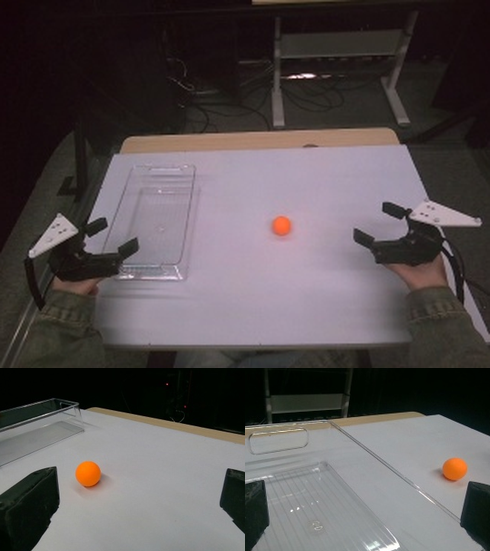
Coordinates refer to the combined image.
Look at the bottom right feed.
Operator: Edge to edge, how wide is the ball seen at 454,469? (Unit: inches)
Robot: Approximately 1.5 inches.
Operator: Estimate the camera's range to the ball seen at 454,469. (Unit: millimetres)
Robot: Approximately 340 millimetres.
